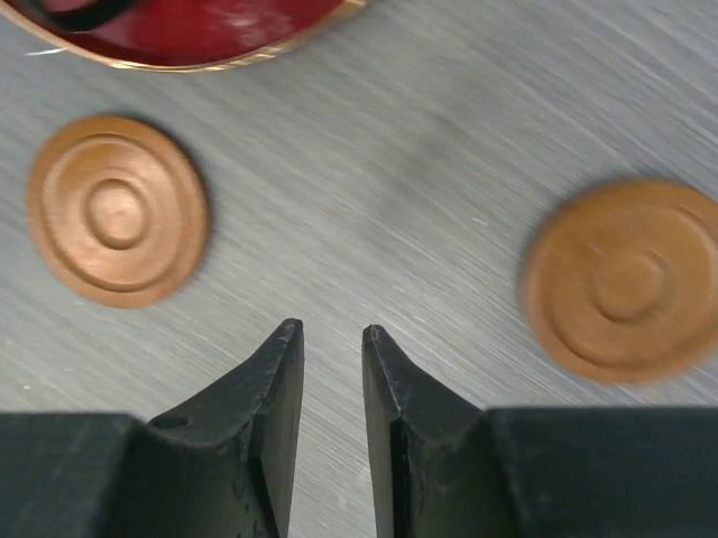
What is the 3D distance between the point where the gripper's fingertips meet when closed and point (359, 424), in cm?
17.0

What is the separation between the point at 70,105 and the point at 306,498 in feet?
0.924

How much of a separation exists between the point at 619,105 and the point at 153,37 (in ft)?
0.784

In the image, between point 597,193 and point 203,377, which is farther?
point 203,377

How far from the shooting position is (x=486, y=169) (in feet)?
0.845

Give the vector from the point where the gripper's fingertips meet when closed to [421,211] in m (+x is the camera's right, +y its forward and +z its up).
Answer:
(0.042, 0.117, 0.051)

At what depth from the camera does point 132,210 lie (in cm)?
27.1

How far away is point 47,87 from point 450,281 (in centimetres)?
25.3

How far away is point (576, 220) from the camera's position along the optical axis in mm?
250

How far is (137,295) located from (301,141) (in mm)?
134

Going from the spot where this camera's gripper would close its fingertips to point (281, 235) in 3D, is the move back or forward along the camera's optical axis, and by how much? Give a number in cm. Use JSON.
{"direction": "forward", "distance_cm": 12.7}

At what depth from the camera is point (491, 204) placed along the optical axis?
10.29 inches

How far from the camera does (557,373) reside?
281 mm

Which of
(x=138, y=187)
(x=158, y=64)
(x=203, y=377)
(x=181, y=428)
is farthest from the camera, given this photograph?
(x=203, y=377)

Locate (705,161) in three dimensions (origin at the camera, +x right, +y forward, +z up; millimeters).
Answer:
(172, 247, 53)

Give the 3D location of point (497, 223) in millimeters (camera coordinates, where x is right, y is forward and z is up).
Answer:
(74, 264, 24)

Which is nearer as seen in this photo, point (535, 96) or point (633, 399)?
point (535, 96)

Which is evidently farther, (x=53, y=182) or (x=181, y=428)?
(x=53, y=182)

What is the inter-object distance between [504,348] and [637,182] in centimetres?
11.0

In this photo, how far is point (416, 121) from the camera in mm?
255

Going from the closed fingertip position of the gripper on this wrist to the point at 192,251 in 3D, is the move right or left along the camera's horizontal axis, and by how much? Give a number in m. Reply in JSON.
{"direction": "left", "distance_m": 0.087}

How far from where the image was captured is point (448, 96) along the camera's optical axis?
250 millimetres

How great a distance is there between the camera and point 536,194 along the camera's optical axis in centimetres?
25.8

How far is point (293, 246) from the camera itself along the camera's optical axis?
0.277 m

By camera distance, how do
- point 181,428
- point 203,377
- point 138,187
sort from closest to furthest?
point 181,428, point 138,187, point 203,377

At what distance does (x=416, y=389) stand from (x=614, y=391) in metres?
0.236

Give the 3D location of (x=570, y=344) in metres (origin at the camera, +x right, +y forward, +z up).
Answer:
(0.114, 0.266, -0.041)
